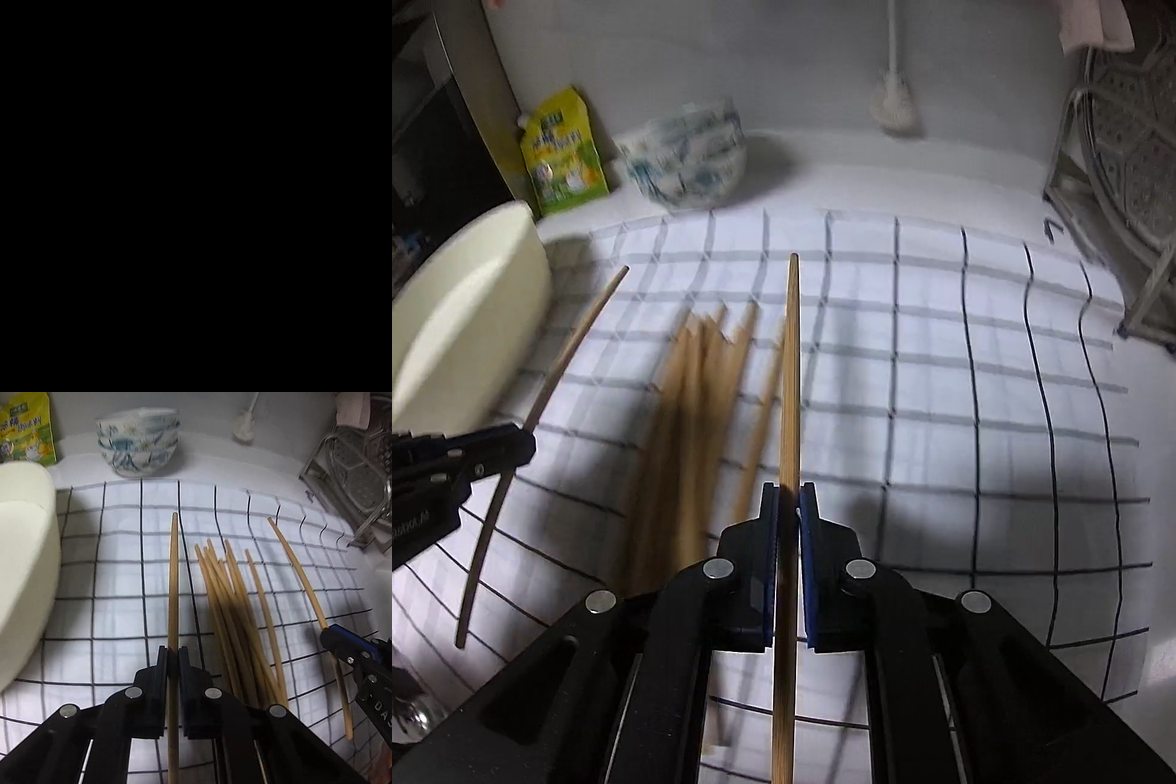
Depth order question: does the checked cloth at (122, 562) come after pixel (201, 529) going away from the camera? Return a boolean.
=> false
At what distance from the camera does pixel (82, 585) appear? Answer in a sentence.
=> Pixel (82, 585) lies at roughly 176 millimetres from the camera.
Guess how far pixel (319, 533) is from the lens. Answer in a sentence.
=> Looking through the camera, pixel (319, 533) is about 294 millimetres away.
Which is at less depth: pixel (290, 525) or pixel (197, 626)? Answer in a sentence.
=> Between pixel (290, 525) and pixel (197, 626), the one closer to the camera is pixel (197, 626).
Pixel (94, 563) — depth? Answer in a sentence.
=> The z-distance from the camera to pixel (94, 563) is 190 millimetres.
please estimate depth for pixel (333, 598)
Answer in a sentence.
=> From where the picture was taken, pixel (333, 598) is about 248 millimetres away.
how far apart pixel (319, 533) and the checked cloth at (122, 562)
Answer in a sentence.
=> Measured in 3D, the distance from pixel (319, 533) to the checked cloth at (122, 562) is 300 millimetres.
